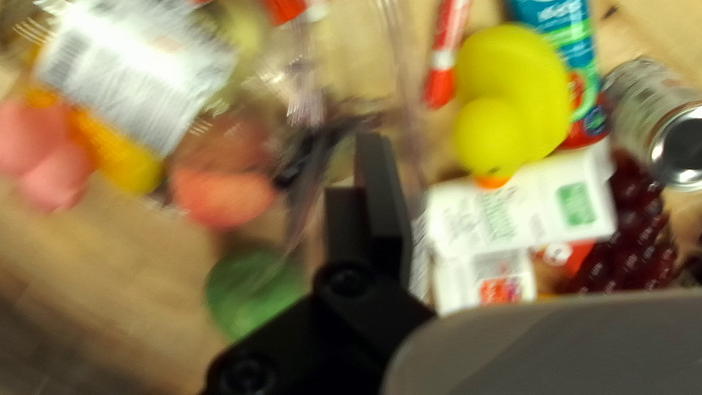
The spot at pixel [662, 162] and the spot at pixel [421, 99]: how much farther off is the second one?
about 6.6 centimeters

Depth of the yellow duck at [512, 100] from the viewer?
about 39.3 centimeters

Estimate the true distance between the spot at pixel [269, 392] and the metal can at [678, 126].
about 34.5 centimeters

